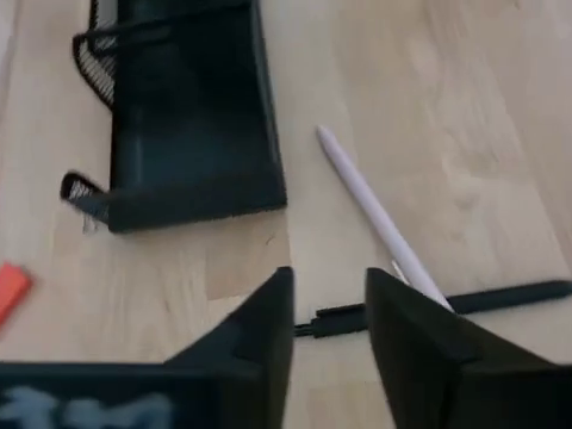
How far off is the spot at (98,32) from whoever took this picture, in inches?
~8.2 in

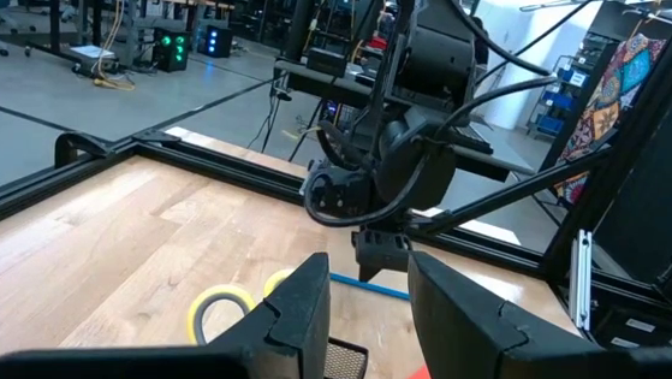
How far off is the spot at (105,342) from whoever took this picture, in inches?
~12.7 in

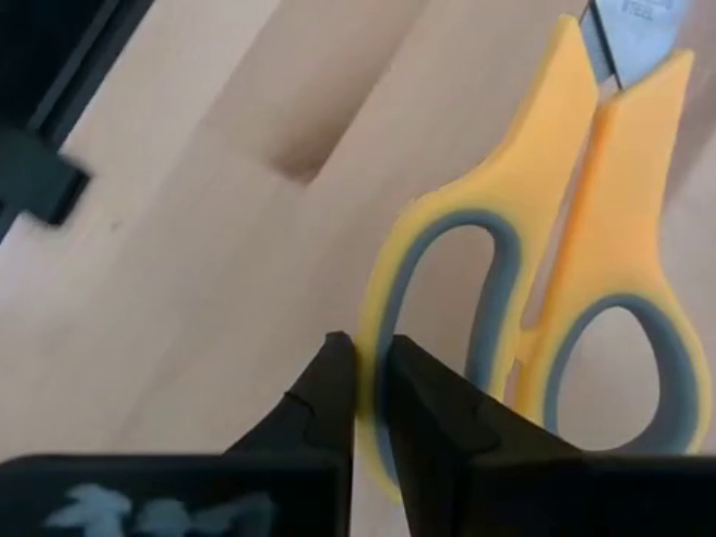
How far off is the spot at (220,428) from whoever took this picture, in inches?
~5.9 in

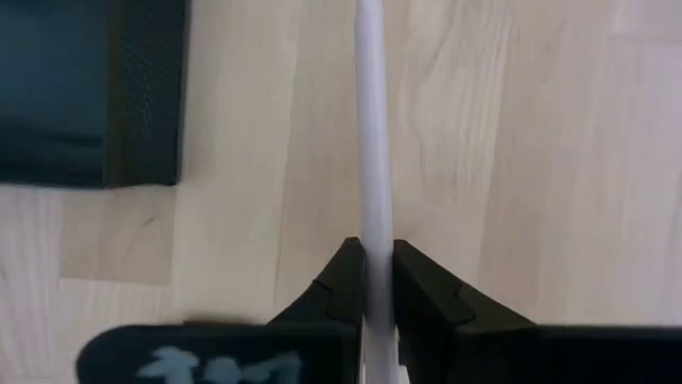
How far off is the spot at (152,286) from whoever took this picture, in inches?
~5.9 in

